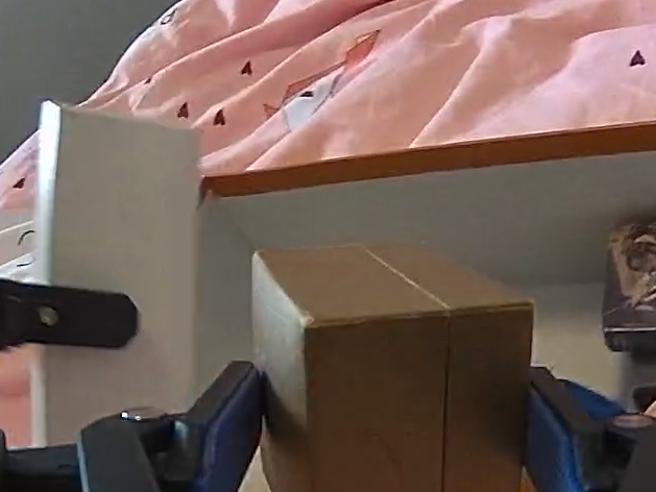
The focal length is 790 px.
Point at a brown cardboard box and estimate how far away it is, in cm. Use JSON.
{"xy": [395, 393], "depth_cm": 11.5}
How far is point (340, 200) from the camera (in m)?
0.395
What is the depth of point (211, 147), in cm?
62.4
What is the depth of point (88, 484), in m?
0.077
